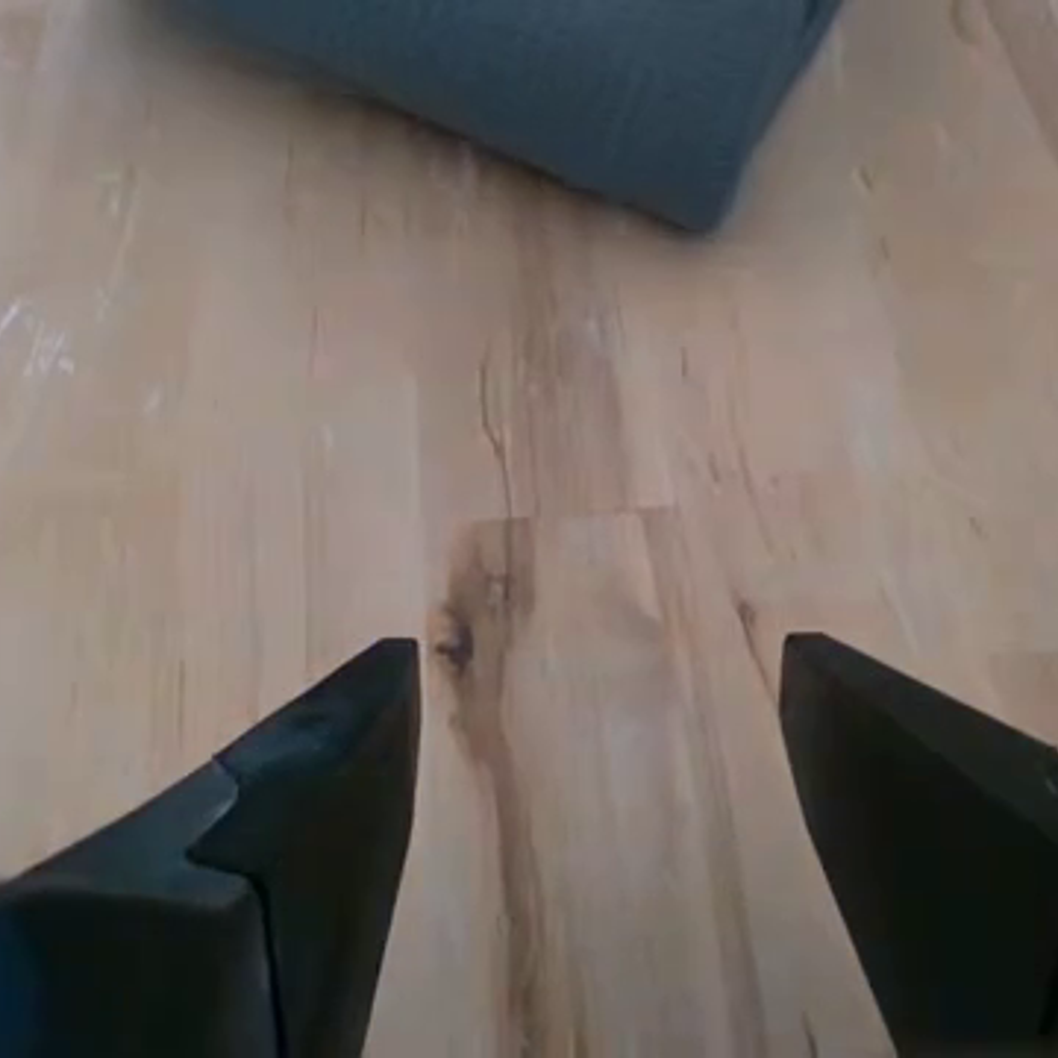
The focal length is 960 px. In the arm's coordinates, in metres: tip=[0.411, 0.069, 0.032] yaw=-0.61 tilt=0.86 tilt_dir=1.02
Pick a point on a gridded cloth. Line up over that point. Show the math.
Gridded cloth: pixel (618, 89)
Where the gripper would land: (606, 774)
Offset right in the picture ≈ 0.007 m
Offset up in the picture ≈ 0.110 m
Picture right, in the arm's axes = (cos(yaw), sin(yaw)) = (cos(-0.61), sin(-0.61)) = (0.820, -0.573)
Picture up, in the arm's axes = (-sin(yaw), cos(yaw)) = (0.573, 0.820)
Move = offset right × picture right + offset up × picture up = 0.007 × (0.820, -0.573) + 0.110 × (0.573, 0.820) = (0.069, 0.086) m
Goal = tip + move = (0.411, 0.069) + (0.069, 0.086) = (0.480, 0.155) m
Distance to move = √(0.069² + 0.086²) = 0.110 m
Already lined up (within 0.02 m)? 0.110 ≥ 0.02, so no
